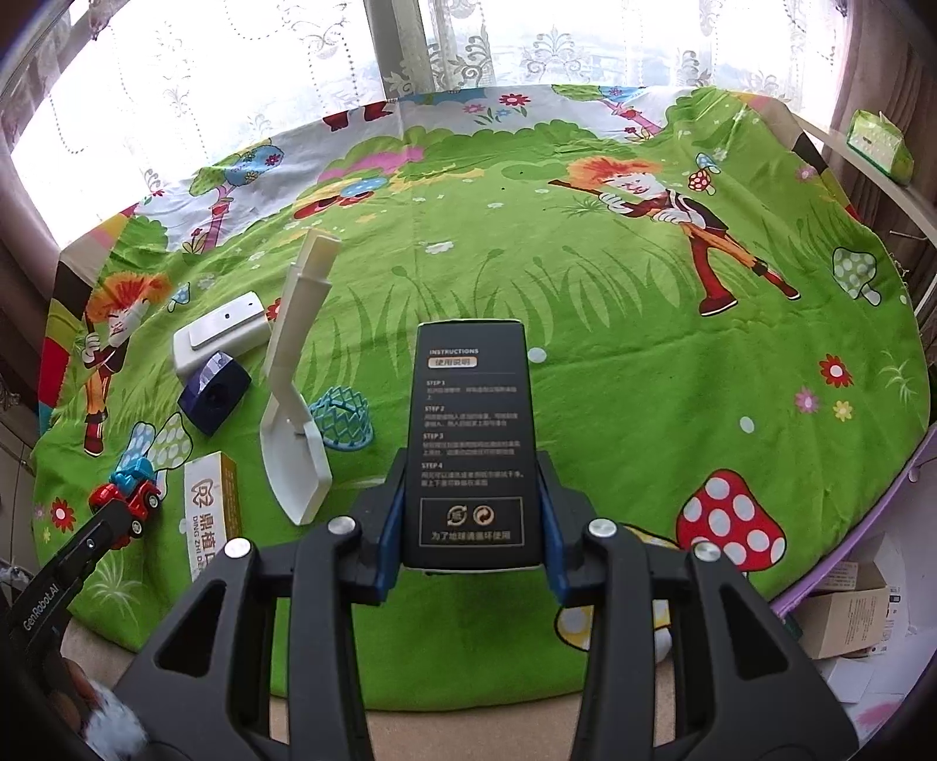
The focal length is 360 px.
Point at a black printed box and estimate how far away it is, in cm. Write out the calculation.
Pixel: (472, 410)
Endpoints: (407, 448), (535, 443)
Size in the image = √((535 - 407)² + (448 - 443)²) = 128 px
True size ≈ 3.7 cm
Distance from the camera = focal length × true size / size in the image = 360 × 3.7 / 128 = 10.4 cm
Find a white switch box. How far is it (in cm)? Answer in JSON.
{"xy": [223, 337], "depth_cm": 20.7}
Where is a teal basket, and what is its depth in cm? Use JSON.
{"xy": [343, 419], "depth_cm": 15.5}
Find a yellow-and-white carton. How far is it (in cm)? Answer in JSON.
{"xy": [211, 510], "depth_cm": 13.6}
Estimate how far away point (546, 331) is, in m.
0.199
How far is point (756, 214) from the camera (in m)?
0.237
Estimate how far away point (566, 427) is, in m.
0.162
